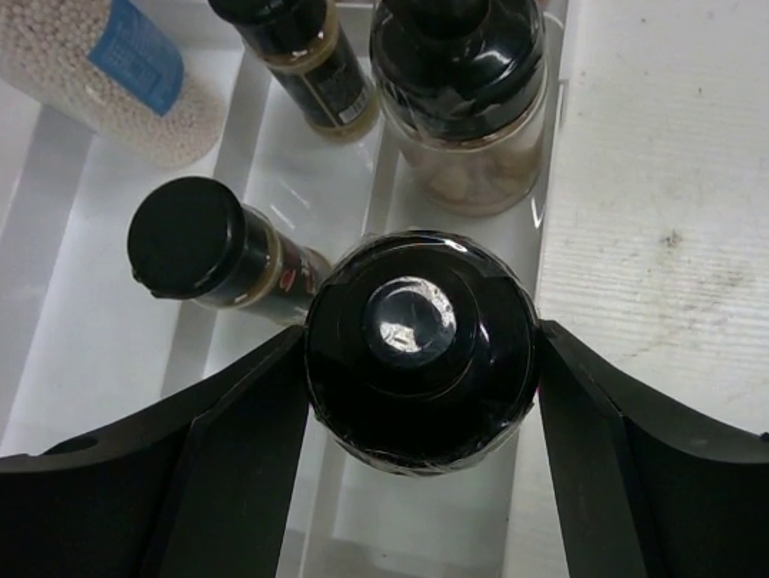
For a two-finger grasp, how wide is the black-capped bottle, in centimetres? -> roughly 5.1 cm
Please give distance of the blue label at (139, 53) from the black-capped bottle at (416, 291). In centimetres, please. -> roughly 19.9 cm
